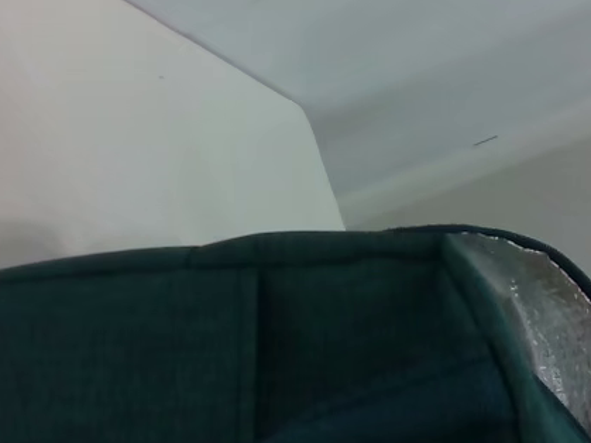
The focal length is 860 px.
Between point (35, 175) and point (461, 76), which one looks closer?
point (35, 175)

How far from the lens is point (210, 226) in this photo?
54.4 centimetres

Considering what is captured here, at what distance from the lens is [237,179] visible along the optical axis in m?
0.622

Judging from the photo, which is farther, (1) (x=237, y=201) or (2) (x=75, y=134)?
(1) (x=237, y=201)

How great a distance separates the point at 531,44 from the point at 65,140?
56.1 centimetres

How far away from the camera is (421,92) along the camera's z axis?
35.43 inches

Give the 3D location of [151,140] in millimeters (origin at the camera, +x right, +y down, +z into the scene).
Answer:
(-85, -48, 510)

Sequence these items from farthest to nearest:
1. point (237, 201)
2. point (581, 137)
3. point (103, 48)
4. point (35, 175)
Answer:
1. point (581, 137)
2. point (237, 201)
3. point (103, 48)
4. point (35, 175)

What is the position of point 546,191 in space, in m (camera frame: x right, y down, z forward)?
(0.411, -0.050, 1.394)

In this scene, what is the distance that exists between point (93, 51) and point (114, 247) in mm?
124

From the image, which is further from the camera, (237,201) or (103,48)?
(237,201)

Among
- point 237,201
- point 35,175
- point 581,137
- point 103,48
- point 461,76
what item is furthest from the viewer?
point 581,137

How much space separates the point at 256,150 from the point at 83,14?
0.220 m

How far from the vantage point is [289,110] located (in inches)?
31.90

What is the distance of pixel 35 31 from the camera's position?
1.422ft

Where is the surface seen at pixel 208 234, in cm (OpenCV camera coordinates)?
(-5.4, 0.8, 53.7)

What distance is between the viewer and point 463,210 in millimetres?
1437

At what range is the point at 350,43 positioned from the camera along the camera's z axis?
2.351 feet

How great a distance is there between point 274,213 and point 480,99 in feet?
1.340

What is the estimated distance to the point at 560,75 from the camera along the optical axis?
97.6 cm

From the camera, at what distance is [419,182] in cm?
133.8

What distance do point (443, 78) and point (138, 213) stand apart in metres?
0.492

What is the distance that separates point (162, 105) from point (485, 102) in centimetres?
55.0
